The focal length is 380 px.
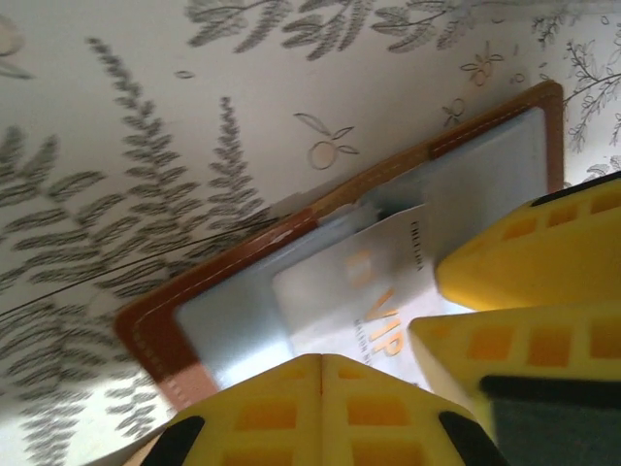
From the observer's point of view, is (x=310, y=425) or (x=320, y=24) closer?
(x=310, y=425)

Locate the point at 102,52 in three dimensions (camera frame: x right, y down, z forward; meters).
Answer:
(-0.043, -0.037, 0.076)

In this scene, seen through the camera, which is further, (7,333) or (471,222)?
(471,222)

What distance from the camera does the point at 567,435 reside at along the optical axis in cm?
6.3

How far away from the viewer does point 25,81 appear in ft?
0.237

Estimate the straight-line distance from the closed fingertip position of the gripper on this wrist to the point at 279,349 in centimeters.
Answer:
2.0

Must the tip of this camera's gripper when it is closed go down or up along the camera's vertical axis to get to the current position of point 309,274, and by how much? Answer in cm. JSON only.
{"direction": "up", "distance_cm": 2.3}

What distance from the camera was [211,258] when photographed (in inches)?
3.90

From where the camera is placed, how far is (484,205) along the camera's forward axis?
5.30 inches

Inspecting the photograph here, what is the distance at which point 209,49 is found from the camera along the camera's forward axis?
8.5 centimetres

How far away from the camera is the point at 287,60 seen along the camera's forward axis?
3.71 inches

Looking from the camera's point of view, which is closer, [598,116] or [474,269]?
[474,269]

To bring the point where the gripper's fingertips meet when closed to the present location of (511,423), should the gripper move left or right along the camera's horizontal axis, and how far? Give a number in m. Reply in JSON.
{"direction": "right", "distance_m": 0.035}

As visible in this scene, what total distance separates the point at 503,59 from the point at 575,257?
0.235 ft

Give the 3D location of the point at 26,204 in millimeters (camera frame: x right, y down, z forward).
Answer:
(-60, -6, 78)

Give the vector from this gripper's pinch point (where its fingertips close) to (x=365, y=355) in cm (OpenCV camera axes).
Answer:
(1.5, 0.6, 3.1)

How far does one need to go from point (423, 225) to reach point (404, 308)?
2.8 cm

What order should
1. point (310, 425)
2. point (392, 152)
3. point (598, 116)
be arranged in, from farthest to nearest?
point (598, 116) > point (392, 152) > point (310, 425)

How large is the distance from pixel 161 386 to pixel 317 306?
48 millimetres

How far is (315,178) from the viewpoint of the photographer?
0.353ft

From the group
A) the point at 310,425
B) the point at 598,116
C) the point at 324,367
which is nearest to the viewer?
the point at 310,425

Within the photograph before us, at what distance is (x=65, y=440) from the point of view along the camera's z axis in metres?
0.096

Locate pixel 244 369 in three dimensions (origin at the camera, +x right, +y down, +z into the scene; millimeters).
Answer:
(-20, 39, 108)

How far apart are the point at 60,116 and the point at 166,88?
2.2cm

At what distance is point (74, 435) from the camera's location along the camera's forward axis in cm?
9.7

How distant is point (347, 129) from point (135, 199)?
0.194 feet

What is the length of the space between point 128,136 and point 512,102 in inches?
4.90
